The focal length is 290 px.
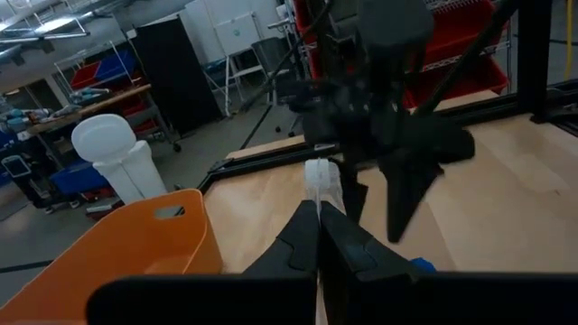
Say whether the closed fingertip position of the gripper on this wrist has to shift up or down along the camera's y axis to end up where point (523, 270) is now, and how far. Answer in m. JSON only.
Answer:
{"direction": "down", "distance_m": 0.090}

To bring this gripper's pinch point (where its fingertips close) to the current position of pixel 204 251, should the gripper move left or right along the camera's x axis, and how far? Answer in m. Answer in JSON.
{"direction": "left", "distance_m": 0.129}

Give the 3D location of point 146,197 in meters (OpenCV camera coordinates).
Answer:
(-1.268, 0.284, 2.559)

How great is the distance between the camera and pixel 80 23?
465.8cm

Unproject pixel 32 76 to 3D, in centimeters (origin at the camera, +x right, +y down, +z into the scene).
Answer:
(-417.8, -143.3, 466.6)

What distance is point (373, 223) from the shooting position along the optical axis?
0.434m

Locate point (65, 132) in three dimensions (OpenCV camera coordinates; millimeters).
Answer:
(-2349, -342, 3011)

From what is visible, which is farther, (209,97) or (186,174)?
(209,97)

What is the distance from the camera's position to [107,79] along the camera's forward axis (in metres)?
4.158

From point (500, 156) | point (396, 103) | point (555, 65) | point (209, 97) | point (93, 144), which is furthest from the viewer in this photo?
point (209, 97)

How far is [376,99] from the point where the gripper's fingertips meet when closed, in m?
0.202

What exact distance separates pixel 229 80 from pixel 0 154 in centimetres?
307.0

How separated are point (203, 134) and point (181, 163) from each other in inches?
39.37

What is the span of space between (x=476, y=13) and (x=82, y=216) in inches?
144.15

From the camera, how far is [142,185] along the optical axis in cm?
250.6

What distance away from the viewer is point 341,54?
33.9cm

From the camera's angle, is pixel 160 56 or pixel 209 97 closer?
pixel 160 56

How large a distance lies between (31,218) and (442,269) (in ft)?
14.197

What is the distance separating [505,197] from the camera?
393mm

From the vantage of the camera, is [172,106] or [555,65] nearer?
[555,65]

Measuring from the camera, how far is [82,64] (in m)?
4.580

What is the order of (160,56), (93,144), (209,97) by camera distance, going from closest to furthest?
(93,144), (160,56), (209,97)

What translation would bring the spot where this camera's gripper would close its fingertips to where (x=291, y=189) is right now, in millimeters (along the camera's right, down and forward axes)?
(-9, 30, 492)

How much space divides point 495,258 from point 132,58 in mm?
4892

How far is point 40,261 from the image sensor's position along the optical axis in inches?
90.61

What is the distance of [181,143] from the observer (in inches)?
168.31

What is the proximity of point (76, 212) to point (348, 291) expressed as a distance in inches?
148.00
